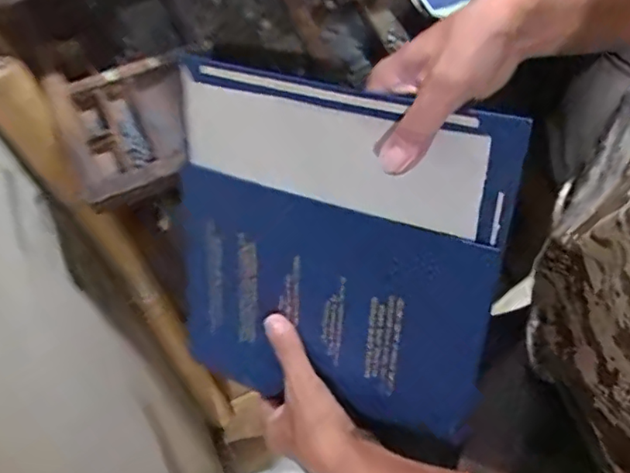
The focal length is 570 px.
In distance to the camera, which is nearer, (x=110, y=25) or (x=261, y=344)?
(x=261, y=344)

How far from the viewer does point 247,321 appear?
51.9 centimetres

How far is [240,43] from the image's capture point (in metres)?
0.62

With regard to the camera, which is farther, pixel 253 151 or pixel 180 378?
pixel 180 378

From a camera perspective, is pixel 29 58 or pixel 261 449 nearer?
pixel 29 58

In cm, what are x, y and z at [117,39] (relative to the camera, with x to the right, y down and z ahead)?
(-22.6, -22.5, 66.3)

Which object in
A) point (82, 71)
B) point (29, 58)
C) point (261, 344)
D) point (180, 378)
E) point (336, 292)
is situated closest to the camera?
point (336, 292)

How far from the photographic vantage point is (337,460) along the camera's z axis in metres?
0.43

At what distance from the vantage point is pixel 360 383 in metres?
0.47

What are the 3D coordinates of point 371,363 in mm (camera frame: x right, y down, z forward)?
(46, 103, 460)

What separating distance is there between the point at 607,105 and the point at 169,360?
2.510ft

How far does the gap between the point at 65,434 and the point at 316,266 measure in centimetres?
44.2

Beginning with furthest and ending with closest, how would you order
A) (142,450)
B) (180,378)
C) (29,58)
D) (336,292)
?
(180,378), (142,450), (29,58), (336,292)

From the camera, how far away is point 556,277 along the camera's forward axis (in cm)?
42.3

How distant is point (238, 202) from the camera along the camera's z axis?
0.47m

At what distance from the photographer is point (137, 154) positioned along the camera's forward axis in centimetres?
59.5

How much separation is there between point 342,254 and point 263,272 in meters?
0.08

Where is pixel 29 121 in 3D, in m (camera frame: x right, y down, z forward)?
(-0.281, -0.113, 0.574)

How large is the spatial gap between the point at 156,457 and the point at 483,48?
0.67m

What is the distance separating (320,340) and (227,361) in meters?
0.12

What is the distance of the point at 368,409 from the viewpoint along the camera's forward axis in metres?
0.47

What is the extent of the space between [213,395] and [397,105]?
831mm

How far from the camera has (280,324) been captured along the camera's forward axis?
0.48 m
